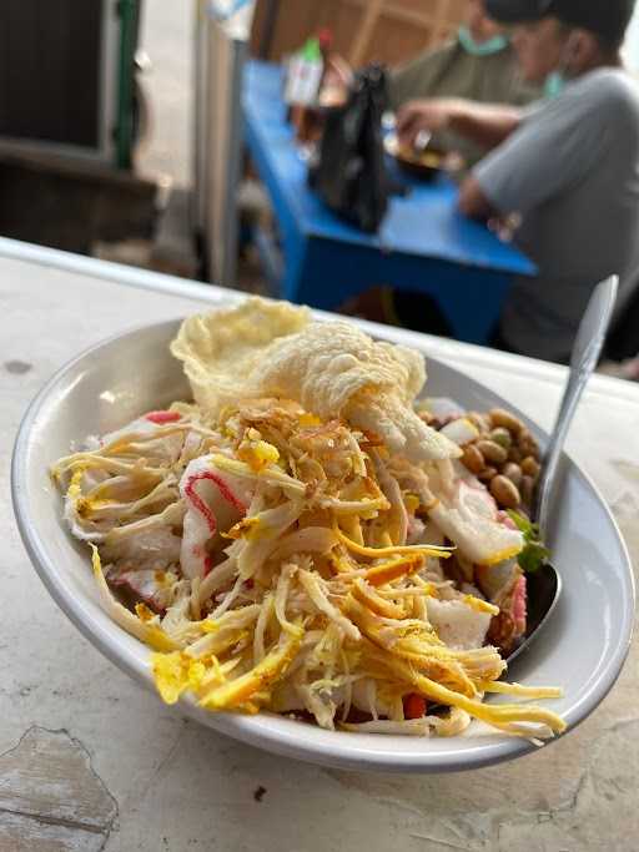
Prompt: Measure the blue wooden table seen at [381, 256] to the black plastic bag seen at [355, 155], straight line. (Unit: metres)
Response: 0.18 m

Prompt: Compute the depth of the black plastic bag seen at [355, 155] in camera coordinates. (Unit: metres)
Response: 1.98 m

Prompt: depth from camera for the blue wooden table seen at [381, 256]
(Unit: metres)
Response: 2.00 m

